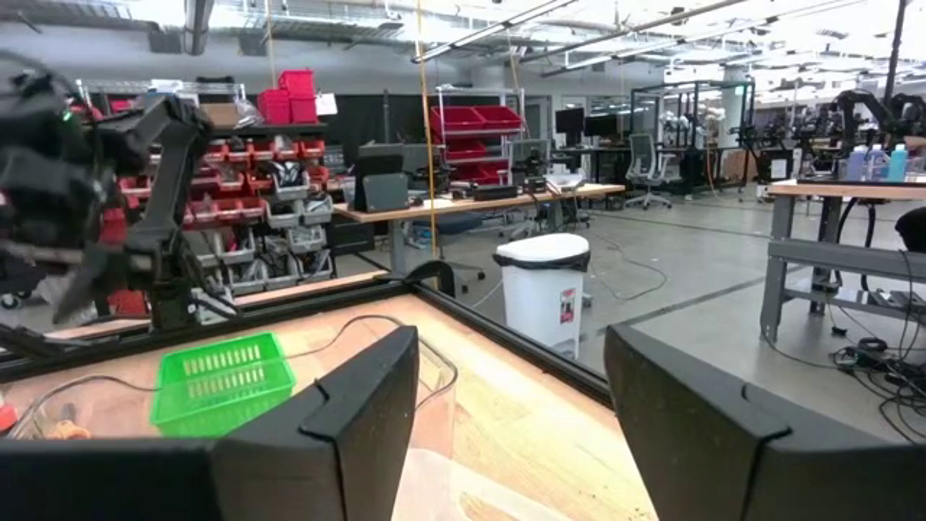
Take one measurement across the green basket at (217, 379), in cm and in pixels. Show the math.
True size ≈ 12.2 cm
Edge pixels: (152, 403), (292, 373)
Size in the image = sqrt((292 - 152)^2 + (403 - 373)^2) = 143 px
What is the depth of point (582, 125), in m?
5.246
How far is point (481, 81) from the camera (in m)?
5.543
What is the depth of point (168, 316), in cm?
65.5
